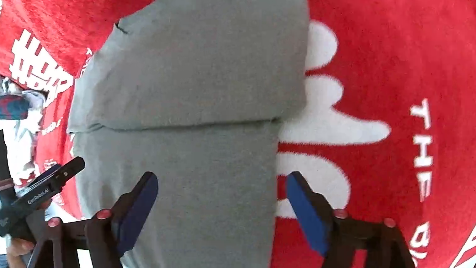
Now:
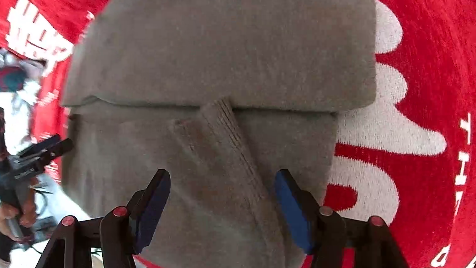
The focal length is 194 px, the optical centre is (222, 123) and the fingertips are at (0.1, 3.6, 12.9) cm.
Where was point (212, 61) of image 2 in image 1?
[186, 88]
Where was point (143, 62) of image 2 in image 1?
[137, 93]
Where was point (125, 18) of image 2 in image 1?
[121, 55]
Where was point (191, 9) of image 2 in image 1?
[171, 46]
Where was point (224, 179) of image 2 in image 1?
[201, 184]
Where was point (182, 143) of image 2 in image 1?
[167, 157]
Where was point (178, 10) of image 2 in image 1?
[162, 47]
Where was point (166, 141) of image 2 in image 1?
[155, 157]
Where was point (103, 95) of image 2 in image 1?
[107, 122]
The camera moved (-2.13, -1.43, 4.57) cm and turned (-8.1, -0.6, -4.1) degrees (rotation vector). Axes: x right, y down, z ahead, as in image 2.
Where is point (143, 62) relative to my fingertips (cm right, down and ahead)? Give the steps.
In image 1: (137, 93)
Lens distortion: too large to triangulate
Depth by eye ≈ 17.0 cm
Right of the camera ≈ -7.6 cm
Down from the camera ≈ -5.9 cm
From the fingertips = (right, down, depth) − fingertips = (-7.6, -5.9, 17.0) − (0.1, 3.6, 12.9) = (-7.7, -9.5, 4.1) cm
Is that point where the fingertips would close? no
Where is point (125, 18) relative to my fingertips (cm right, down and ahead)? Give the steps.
In image 1: (121, 55)
Lens distortion: too large to triangulate
Depth by eye ≈ 20.8 cm
Right of the camera ≈ -12.9 cm
Down from the camera ≈ -14.0 cm
From the fingertips = (right, down, depth) − fingertips = (-12.9, -14.0, 20.8) − (0.1, 3.6, 12.9) = (-13.0, -17.6, 7.9) cm
Is that point where the fingertips would close? no
